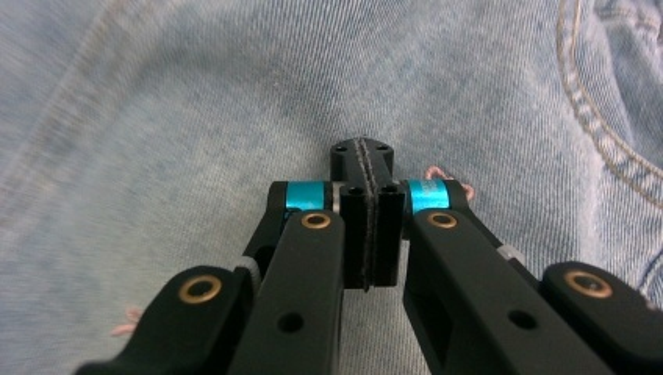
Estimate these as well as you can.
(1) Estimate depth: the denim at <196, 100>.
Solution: 144 mm
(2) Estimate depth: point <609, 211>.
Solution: 130 mm
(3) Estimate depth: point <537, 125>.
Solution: 139 mm
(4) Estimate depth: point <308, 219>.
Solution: 78 mm
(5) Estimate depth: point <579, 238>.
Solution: 121 mm
